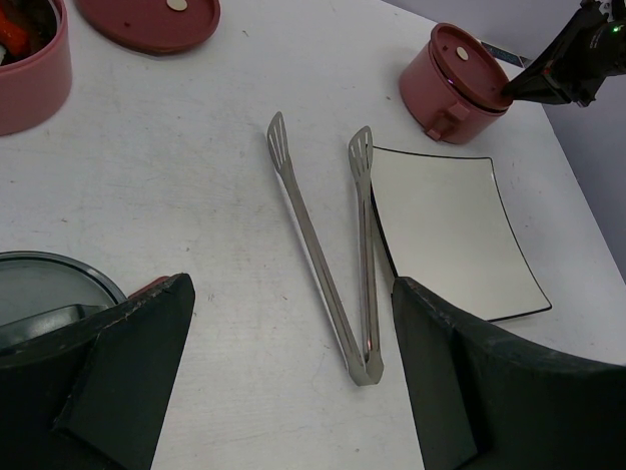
The depth of point (44,365) is 67 mm.
The distance from the camera to point (393,189) comes out to 453 mm.
From where the picture was taken, point (306,64) is about 497 mm away.
The vector from point (358,358) to point (306,64) has a length of 359 mm.
In the comparison between point (536,350) and point (208,364), the closer to the camera is point (536,350).
Along the camera's viewing axis, point (358,358) is 351 mm out.
The depth at point (567,215) is 626 mm.
The straight-line distance between point (567,215) and point (44,365) is 720 mm.
